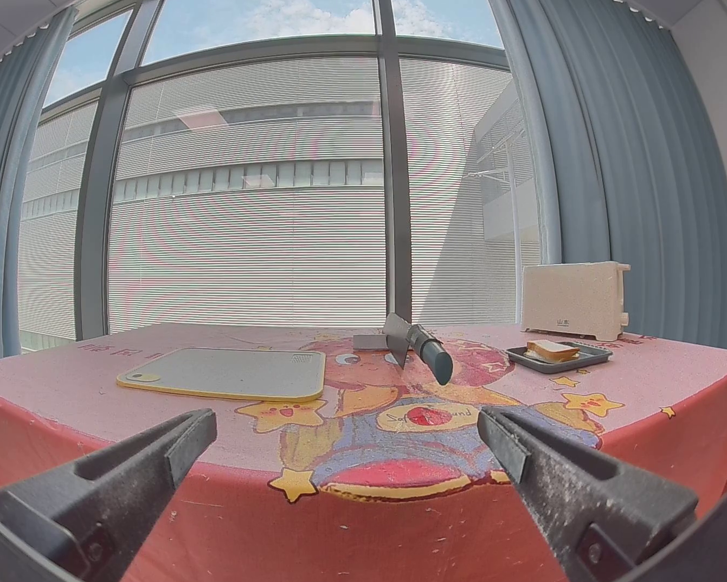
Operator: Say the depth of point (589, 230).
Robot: Approximately 888 mm.
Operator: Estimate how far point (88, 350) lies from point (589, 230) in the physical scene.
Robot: Close to 1453 mm.
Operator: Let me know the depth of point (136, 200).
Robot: Close to 1083 mm.
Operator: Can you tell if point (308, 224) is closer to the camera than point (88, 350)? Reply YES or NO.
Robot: NO.
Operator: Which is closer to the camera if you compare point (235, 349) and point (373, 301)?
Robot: It looks like point (235, 349) is nearer.
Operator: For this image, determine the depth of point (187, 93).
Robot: Looks like 1062 mm.
